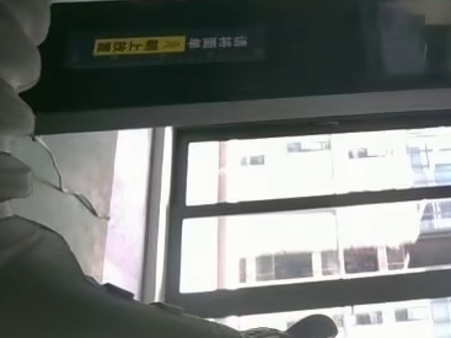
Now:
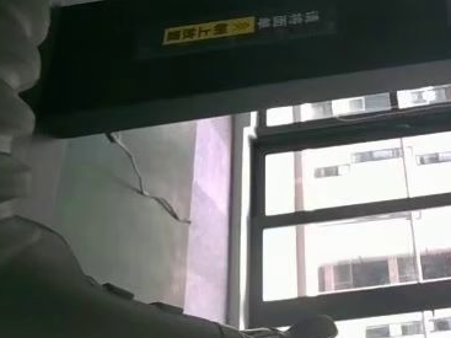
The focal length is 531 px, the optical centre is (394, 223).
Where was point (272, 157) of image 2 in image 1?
[195, 145]
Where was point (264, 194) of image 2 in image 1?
[186, 183]
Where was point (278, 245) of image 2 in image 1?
[198, 235]
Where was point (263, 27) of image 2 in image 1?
[193, 47]
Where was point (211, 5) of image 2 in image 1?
[143, 20]
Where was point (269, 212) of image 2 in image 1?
[190, 202]
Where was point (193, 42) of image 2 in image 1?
[123, 55]
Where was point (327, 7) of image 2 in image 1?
[256, 34]
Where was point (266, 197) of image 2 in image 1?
[187, 186]
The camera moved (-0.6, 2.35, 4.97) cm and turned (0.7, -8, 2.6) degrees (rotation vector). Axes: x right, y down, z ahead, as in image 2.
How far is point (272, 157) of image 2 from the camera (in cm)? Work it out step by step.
In image 1: (195, 145)
Lens distortion: small
Without the rotation = (195, 145) rotated by (-0.7, 8, -2.6) degrees = (273, 162)
Parallax in y = 162 - 157 = 5 px, too small to triangulate
Estimated depth ≈ 324.1 cm
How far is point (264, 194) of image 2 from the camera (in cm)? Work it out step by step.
In image 1: (186, 183)
Lens distortion: small
Without the rotation = (186, 183) rotated by (-0.7, 8, -2.6) degrees = (266, 199)
Parallax in y = 199 - 194 = 5 px, too small to triangulate
Estimated depth ≈ 316.0 cm
